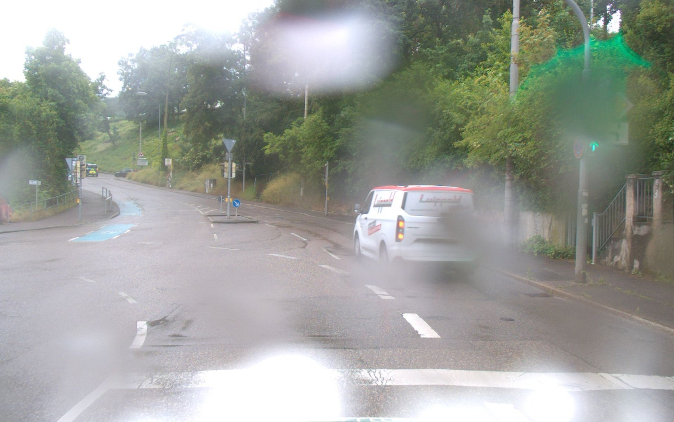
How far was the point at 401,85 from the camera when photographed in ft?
94.9

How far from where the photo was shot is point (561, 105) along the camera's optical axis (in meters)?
13.9

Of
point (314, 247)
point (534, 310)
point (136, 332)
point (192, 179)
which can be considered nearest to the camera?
point (136, 332)

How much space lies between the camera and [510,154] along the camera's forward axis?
56.7 ft

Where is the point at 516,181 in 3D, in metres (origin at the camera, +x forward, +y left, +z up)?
(17.91, -5.50, 0.77)

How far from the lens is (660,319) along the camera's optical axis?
786 cm

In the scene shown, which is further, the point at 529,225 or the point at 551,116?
the point at 529,225

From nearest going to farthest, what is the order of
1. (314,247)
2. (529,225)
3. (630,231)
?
1. (630,231)
2. (529,225)
3. (314,247)

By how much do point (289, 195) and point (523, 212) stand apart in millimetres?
30033

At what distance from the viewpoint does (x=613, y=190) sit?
594 inches

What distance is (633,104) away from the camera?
10.9 meters

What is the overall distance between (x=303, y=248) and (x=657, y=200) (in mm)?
10303

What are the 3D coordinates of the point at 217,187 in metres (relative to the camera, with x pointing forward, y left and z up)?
(59.47, 13.07, 2.01)

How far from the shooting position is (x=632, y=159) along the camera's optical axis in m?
14.4

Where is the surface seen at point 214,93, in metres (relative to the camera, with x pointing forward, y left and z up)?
(54.90, 12.41, 10.50)

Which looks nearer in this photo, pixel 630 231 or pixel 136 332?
pixel 136 332

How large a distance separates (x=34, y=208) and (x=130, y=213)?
5.85 metres

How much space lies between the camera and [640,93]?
12.4m

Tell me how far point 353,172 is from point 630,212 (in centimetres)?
2375

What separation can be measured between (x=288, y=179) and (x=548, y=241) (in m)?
33.8

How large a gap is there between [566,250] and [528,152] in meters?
2.74

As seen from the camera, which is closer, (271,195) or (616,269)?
(616,269)

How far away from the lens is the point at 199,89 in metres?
56.9
